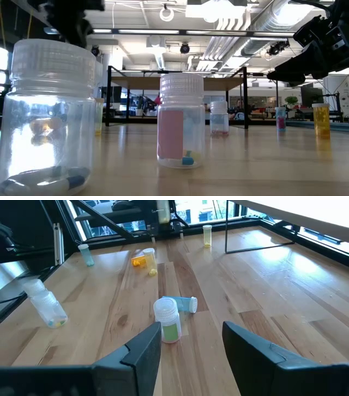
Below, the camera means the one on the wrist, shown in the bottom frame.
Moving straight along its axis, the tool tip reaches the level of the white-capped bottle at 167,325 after 11.3 cm.
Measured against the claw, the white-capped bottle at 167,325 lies left.
